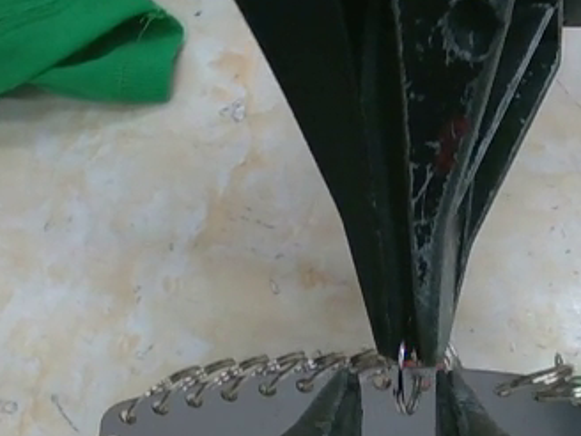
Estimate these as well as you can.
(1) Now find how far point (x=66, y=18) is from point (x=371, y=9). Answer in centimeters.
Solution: 24.0 centimeters
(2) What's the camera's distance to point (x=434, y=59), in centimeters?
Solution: 10.4 centimeters
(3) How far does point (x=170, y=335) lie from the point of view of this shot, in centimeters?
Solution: 28.1 centimeters
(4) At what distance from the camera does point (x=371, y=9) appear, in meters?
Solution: 0.108 meters
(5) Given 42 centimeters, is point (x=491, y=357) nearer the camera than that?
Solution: yes
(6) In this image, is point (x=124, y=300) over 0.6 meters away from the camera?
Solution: no
